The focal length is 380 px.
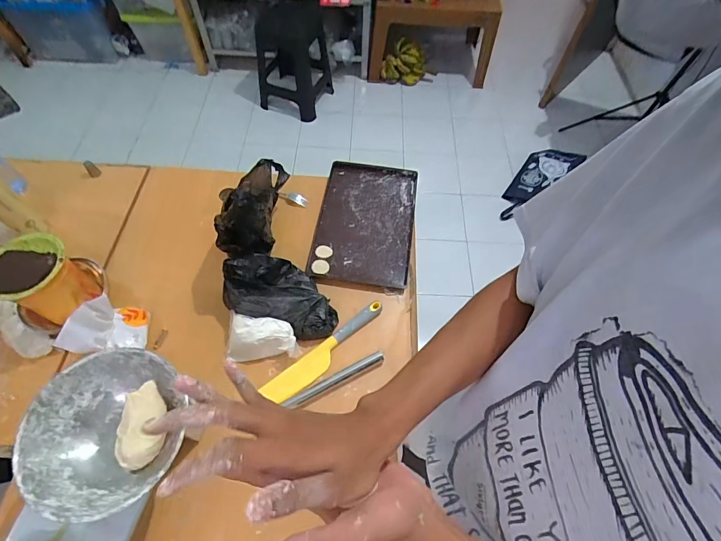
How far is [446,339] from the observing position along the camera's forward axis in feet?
1.343

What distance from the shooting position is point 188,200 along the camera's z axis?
1.004 metres

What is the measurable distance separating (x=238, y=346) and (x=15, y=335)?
441mm

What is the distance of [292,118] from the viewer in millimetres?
2246

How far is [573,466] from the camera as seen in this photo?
29.2 cm

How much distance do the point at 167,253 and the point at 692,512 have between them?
1079mm

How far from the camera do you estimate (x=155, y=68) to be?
209.6 centimetres

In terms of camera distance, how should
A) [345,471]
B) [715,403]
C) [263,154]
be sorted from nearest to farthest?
1. [715,403]
2. [345,471]
3. [263,154]

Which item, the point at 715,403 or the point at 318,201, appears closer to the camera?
the point at 715,403

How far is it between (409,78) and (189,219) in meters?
2.103

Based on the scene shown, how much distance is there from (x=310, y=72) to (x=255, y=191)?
1384 mm

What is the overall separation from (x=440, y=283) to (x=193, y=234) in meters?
1.338

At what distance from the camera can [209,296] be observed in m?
0.871

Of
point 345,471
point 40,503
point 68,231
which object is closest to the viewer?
point 345,471

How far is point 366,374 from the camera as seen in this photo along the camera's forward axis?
80.5cm

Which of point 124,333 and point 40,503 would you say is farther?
point 124,333

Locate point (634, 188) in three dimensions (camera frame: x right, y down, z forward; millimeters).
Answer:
(196, -58, 275)

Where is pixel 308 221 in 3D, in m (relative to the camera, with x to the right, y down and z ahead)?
(-0.142, -0.133, 1.052)

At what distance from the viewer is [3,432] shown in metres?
0.717

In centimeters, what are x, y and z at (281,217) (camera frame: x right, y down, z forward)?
(-21.0, -14.2, 102.7)

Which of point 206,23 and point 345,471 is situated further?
point 206,23

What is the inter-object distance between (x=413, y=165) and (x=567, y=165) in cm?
98.2

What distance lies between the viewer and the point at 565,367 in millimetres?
310
